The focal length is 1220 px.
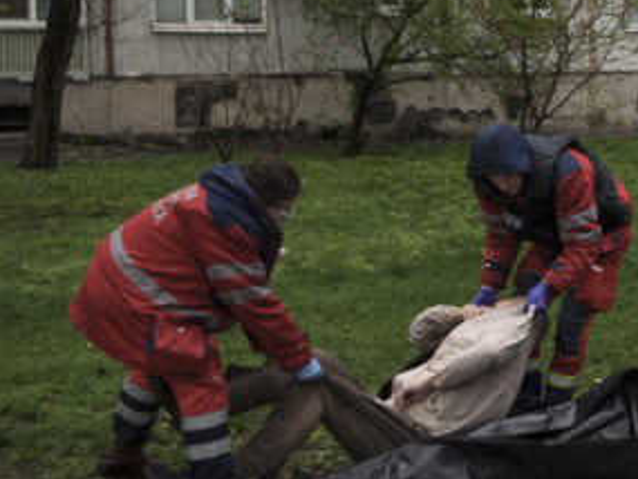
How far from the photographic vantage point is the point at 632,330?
307 inches

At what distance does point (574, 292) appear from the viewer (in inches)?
213

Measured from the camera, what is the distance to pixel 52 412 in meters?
6.17

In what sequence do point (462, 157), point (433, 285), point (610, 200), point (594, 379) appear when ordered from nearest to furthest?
point (610, 200)
point (594, 379)
point (433, 285)
point (462, 157)

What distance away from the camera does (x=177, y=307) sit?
4402 mm

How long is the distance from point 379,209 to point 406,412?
871 cm

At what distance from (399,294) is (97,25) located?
39.7 feet

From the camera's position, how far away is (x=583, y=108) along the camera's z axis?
23.3m

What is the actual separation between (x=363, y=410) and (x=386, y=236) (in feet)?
23.1

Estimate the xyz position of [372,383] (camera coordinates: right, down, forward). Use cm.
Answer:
(29, 76, 655)

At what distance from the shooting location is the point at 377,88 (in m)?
19.8

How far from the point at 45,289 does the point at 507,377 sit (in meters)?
5.34

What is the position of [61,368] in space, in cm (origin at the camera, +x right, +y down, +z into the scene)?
(-146, 73, 699)

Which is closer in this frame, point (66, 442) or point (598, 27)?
point (66, 442)

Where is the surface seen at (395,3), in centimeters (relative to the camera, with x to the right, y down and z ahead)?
(123, -380, 1938)

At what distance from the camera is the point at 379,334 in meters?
7.75

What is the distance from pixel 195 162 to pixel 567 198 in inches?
518

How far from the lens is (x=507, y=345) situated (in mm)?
4845

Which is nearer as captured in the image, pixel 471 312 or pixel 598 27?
pixel 471 312

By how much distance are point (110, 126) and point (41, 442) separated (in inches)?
613

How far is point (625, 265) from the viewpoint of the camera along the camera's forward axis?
10058 millimetres

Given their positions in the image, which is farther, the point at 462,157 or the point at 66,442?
the point at 462,157

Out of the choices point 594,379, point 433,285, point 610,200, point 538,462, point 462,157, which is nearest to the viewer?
point 538,462
